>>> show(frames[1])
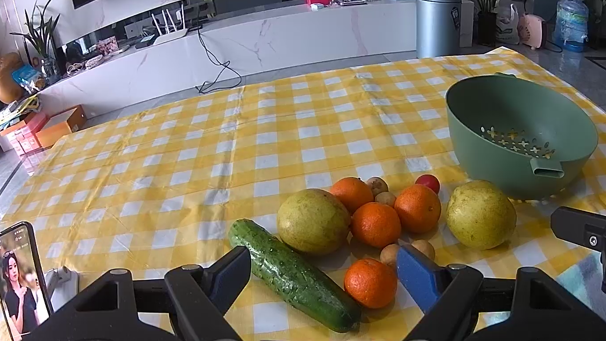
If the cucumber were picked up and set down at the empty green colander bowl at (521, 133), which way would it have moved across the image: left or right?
right
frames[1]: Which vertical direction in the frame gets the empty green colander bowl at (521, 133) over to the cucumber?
down
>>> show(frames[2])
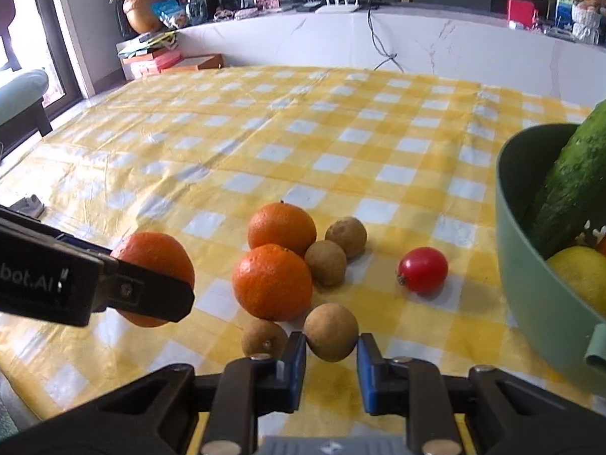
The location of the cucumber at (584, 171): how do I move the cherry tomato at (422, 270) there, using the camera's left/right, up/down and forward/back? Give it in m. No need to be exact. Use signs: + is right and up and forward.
[+0.10, +0.06, -0.03]
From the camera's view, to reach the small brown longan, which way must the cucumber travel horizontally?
left
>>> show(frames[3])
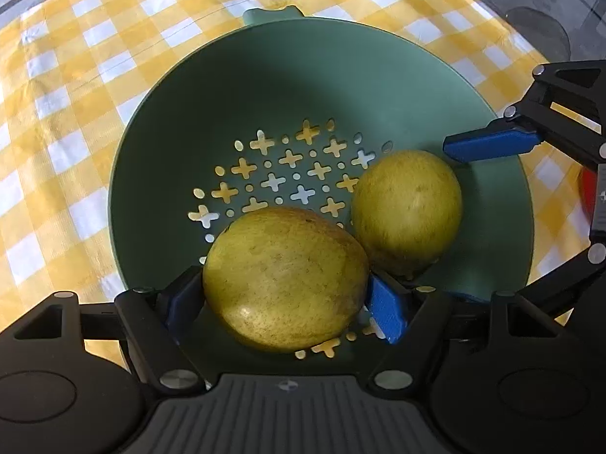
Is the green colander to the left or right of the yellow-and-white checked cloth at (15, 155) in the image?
right
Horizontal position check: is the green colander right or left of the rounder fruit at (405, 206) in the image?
left
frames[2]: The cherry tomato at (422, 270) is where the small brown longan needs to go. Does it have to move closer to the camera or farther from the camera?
farther
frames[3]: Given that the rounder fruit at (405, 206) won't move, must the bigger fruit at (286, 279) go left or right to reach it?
right
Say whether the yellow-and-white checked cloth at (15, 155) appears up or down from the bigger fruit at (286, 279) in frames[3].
up
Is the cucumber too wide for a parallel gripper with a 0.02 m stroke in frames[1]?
yes
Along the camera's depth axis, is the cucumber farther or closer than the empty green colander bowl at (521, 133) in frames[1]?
closer
